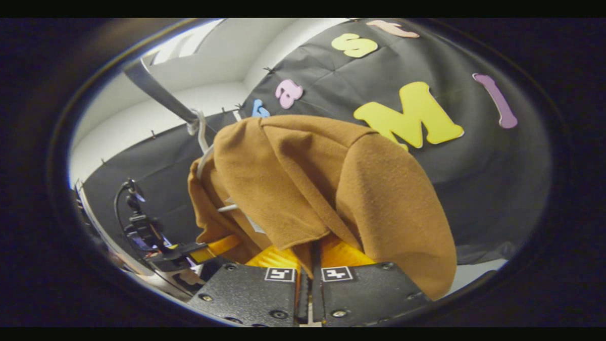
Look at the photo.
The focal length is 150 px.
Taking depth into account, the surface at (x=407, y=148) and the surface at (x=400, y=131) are 8 centimeters apart.
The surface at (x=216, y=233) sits 20 centimeters from the camera.
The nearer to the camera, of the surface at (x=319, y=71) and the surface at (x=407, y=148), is the surface at (x=407, y=148).
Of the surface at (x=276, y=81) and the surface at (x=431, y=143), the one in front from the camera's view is the surface at (x=431, y=143).
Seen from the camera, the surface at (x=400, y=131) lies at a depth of 44 centimeters.
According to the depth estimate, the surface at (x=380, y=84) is 39 centimeters from the camera.
